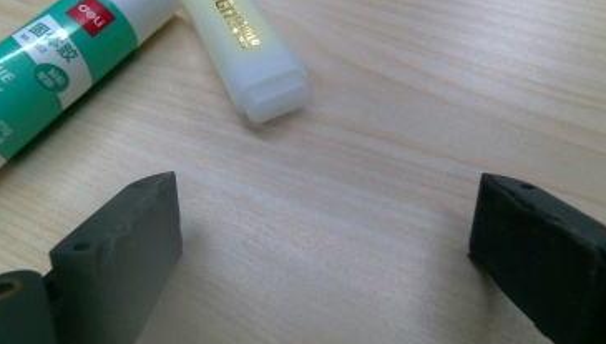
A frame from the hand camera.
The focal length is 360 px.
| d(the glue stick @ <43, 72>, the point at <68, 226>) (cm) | 4.7 |
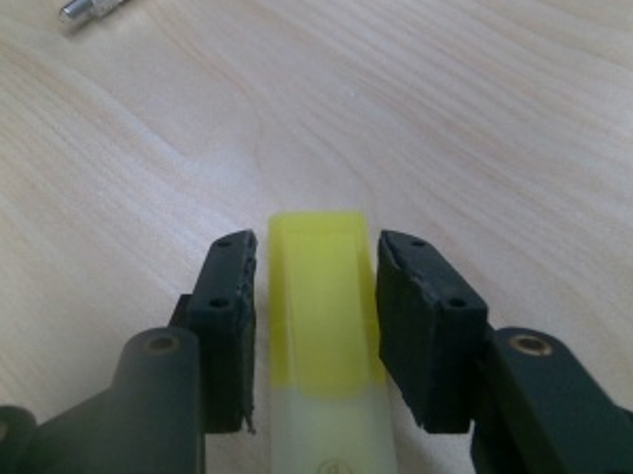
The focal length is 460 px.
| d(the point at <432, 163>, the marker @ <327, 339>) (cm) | 6.8 |
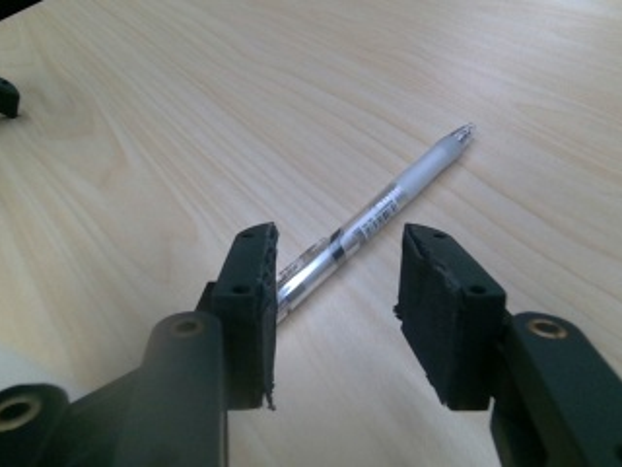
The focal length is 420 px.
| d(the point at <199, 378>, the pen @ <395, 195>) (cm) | 13.8 |
